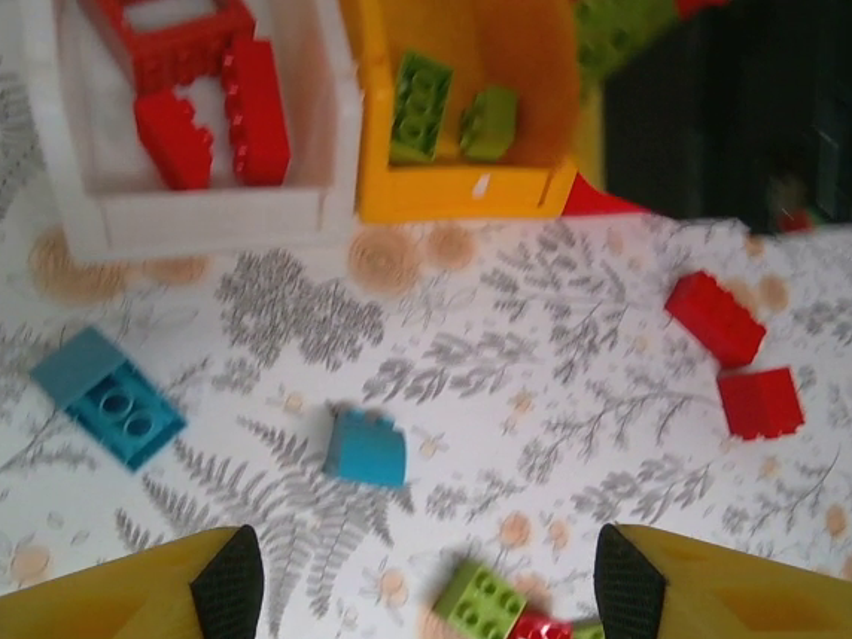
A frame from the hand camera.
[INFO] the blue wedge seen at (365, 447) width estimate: 38 mm.
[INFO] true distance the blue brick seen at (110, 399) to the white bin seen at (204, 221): 84 mm.
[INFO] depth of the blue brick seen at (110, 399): 235 mm.
